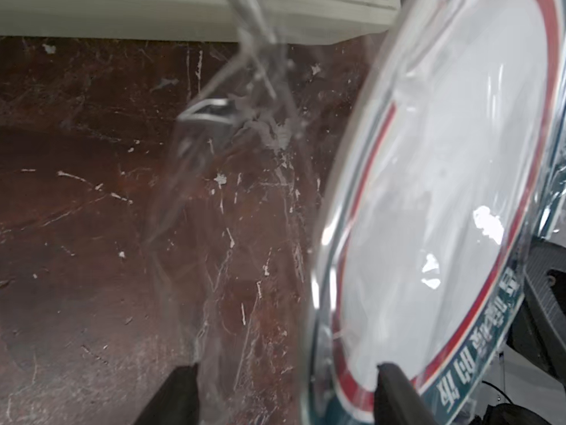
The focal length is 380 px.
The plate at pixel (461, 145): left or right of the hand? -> Right.
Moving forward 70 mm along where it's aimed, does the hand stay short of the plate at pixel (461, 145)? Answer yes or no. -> No.
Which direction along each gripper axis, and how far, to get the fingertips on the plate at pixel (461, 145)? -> Right: 54 mm / up: 40 mm / forward: 47 mm.
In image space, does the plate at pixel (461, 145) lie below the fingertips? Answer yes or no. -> No.
